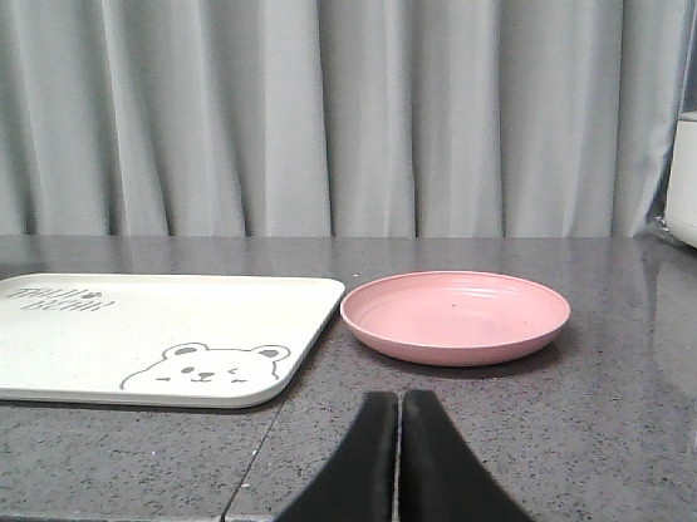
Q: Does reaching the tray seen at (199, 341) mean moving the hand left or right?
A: Left
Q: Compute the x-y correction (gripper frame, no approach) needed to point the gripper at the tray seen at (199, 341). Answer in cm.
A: Left by 16.9 cm / down by 16.8 cm
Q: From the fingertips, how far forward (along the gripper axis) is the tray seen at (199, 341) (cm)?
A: 38.0 cm
